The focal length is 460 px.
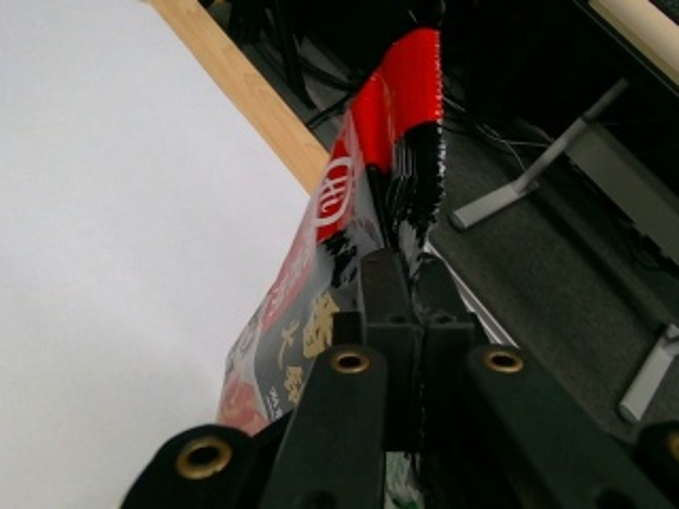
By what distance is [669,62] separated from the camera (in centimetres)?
86.5

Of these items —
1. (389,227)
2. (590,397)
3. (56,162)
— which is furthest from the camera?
(590,397)

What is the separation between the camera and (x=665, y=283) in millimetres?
1833

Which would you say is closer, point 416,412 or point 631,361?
point 416,412

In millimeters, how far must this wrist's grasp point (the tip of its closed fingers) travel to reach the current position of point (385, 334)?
36

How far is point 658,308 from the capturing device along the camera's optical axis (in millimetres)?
1732

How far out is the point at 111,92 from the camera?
1.472 ft

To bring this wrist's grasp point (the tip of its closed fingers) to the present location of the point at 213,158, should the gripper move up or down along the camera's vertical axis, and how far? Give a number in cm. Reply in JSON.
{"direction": "up", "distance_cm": 10.0}

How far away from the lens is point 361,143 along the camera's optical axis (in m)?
0.12

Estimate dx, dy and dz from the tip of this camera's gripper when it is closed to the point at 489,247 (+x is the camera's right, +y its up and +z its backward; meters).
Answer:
(0.496, 0.032, -1.435)

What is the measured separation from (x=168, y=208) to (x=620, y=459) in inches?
15.92

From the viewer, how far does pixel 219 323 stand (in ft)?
1.22

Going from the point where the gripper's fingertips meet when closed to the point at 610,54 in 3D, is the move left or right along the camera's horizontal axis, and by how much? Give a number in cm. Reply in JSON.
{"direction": "right", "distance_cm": 51.9}

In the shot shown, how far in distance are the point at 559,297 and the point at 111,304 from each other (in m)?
1.52

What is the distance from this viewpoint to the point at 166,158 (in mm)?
432

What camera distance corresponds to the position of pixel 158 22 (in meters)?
0.52

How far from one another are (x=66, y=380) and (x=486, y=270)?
134.7cm

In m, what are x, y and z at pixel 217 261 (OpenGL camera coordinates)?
(-0.103, -0.006, -0.397)

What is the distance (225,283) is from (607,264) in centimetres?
178.0

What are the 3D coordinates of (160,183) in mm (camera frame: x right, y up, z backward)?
(-158, 63, -416)

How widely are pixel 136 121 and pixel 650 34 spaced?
998 millimetres

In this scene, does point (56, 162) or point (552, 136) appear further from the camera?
point (552, 136)

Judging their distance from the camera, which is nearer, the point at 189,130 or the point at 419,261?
the point at 419,261

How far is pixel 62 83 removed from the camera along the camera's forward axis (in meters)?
0.43

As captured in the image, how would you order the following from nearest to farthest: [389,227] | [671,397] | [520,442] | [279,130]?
[520,442] < [389,227] < [279,130] < [671,397]

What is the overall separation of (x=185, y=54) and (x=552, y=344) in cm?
134.2

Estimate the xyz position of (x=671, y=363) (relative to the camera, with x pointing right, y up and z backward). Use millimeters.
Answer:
(1193, -393, -1592)
